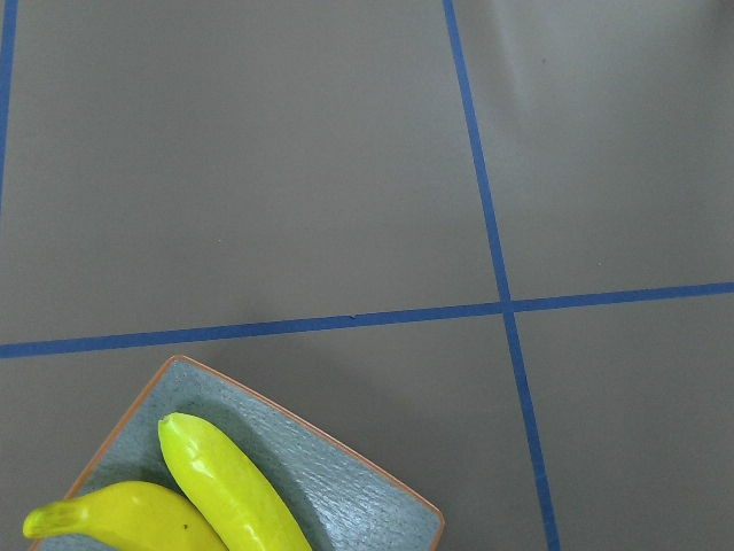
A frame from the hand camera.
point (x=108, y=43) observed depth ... 47cm
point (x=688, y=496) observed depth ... 44cm
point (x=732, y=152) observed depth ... 55cm
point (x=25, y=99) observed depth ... 44cm
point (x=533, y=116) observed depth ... 52cm
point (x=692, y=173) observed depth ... 53cm
